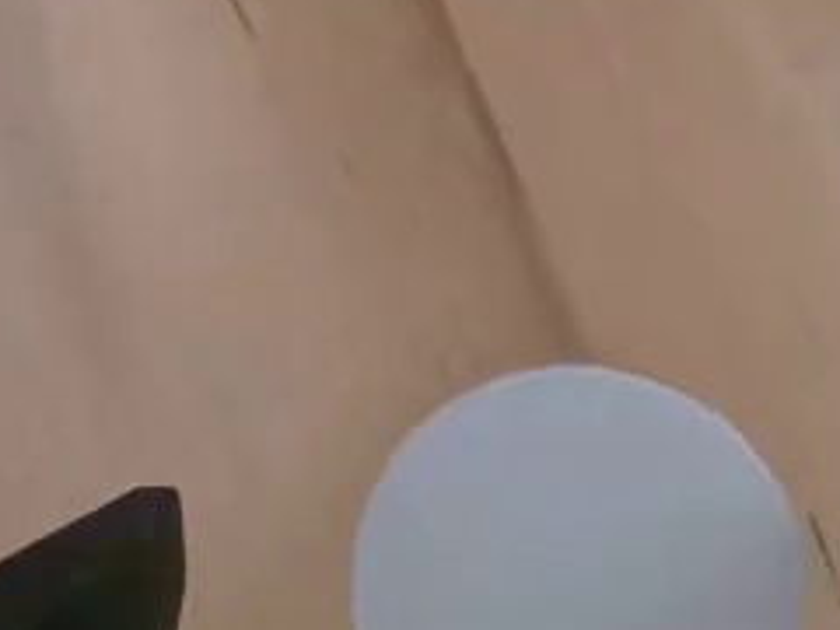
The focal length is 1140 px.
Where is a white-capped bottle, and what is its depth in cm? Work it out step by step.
Location: (582, 589)
Edges: (351, 595), (803, 595)
Size in the image = 803 - 351 = 452 px
Real size ~ 4.4 cm
Depth = focal length * real size / size in the image = 1140 * 4.4 / 452 = 11.1 cm
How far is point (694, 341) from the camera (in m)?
0.178
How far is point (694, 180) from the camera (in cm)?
18.1
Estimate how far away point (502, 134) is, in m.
0.183
